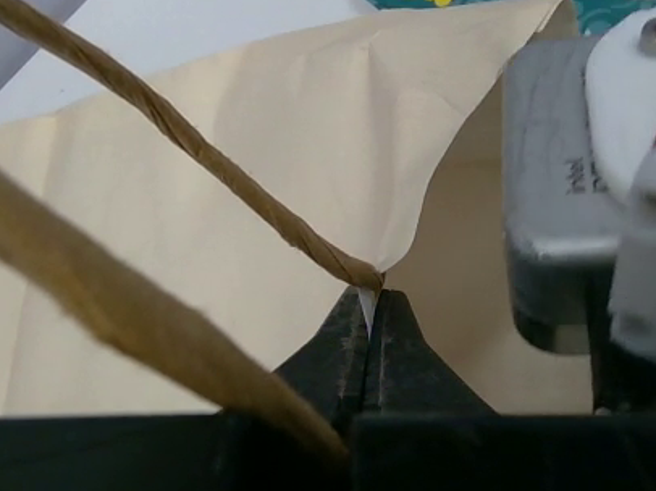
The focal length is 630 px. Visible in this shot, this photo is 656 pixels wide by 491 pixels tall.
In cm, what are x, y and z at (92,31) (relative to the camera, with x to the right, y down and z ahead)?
(-17.8, -16.4, 50.0)

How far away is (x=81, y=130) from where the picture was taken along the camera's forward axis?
455 millimetres

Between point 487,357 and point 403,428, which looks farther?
point 487,357

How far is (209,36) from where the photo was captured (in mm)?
450

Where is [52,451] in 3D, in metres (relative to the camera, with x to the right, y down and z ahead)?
(-0.015, 0.011, 0.036)

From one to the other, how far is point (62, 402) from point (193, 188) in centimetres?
14.8

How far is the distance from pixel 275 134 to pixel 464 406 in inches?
10.51

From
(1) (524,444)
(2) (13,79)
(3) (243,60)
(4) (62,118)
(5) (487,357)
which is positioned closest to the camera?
(1) (524,444)

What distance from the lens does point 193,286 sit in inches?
14.57

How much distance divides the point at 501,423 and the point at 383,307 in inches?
3.65

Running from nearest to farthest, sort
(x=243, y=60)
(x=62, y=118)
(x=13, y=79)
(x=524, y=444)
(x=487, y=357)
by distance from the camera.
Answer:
(x=524, y=444)
(x=487, y=357)
(x=243, y=60)
(x=62, y=118)
(x=13, y=79)

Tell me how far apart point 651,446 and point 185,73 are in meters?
0.41

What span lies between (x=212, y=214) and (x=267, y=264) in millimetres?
51

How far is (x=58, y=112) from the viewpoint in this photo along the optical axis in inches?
18.65

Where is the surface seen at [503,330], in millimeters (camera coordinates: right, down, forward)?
(84, 41, 296)

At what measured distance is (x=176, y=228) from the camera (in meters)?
0.39

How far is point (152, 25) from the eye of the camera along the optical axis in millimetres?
476

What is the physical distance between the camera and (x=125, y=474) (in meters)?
0.04

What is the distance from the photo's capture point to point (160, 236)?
0.39 m

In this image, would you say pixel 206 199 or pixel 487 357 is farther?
pixel 206 199

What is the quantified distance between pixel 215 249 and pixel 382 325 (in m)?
0.27

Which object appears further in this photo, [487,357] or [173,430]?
[487,357]

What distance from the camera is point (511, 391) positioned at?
292 millimetres
